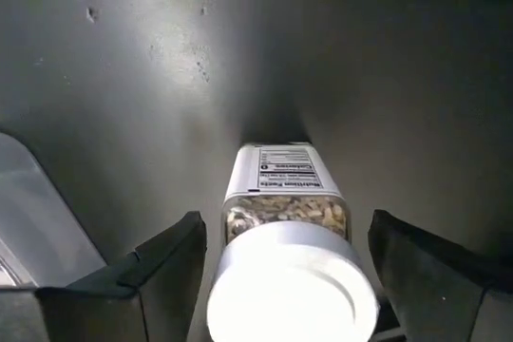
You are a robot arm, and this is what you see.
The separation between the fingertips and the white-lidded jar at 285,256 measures 3 cm.
